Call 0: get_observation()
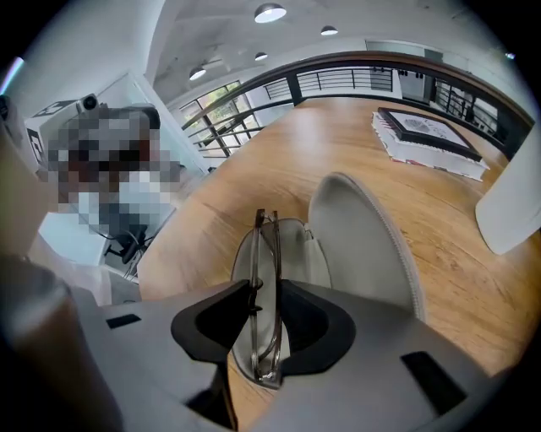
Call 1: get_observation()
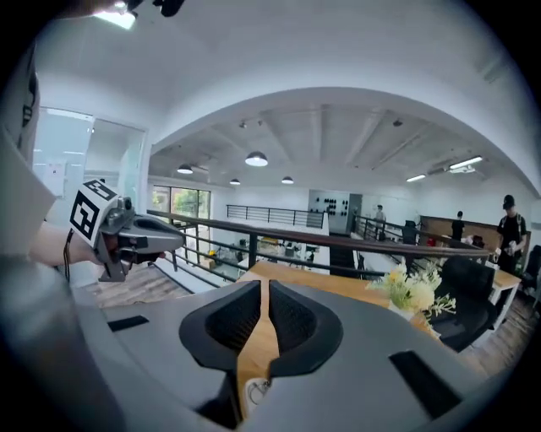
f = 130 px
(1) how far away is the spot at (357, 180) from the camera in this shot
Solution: 538.2cm or so.
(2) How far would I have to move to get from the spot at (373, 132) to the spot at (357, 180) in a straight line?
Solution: Roughly 301.0cm.
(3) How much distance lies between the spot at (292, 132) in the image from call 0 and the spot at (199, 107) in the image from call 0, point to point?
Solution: Estimated: 641.2cm.
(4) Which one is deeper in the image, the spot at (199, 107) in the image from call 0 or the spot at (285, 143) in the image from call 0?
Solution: I think the spot at (199, 107) in the image from call 0.
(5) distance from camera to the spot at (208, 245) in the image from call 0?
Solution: Close to 19.7cm.
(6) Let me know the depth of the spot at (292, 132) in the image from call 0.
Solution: Its depth is about 32.0cm.
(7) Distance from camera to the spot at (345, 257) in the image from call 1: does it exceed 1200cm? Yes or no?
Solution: No.
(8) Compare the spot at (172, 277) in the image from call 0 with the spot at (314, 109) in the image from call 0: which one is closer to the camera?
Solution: The spot at (172, 277) in the image from call 0 is closer to the camera.
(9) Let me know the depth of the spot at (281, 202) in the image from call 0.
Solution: I'd say 19.3cm.
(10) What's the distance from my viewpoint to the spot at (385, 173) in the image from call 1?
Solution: Somewhere near 475.3cm.
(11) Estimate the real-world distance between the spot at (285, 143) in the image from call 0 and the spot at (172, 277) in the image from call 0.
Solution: It's about 38.4cm.
